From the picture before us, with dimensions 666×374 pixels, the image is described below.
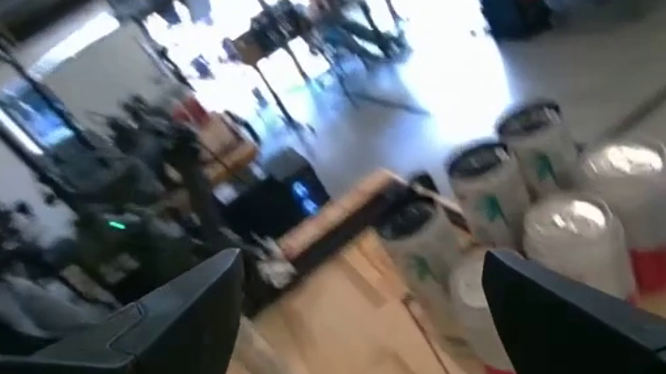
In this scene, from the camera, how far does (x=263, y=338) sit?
2.285 feet

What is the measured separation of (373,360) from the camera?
55.9 cm

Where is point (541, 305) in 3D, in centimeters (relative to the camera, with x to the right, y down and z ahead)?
(4.1, 2.3, 8.3)

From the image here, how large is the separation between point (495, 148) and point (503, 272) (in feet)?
0.750

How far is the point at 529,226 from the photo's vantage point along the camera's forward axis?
0.263 meters

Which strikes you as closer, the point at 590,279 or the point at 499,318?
the point at 499,318

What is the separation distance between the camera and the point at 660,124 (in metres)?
1.663

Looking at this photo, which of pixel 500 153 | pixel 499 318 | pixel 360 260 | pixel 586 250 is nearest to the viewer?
pixel 499 318

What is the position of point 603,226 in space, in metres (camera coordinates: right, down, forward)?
(0.159, 0.023, 0.248)

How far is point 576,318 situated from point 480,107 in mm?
2486

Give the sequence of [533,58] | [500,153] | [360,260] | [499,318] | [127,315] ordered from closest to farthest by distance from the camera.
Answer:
[127,315] → [499,318] → [500,153] → [360,260] → [533,58]

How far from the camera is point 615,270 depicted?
266mm

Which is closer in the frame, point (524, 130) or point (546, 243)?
point (546, 243)

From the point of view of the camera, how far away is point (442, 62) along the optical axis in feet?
9.941

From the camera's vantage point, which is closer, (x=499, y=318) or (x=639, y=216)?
(x=499, y=318)

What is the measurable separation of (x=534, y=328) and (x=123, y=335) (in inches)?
2.98

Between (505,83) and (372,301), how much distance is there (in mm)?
2177

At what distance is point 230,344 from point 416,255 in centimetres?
22.5

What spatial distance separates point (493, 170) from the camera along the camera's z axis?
0.308 meters

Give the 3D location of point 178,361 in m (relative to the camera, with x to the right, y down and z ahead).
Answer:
(-0.025, 0.028, 0.068)

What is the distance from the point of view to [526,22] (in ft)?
9.301

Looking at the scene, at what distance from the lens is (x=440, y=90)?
2763 millimetres

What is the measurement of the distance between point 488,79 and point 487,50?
1.222 feet
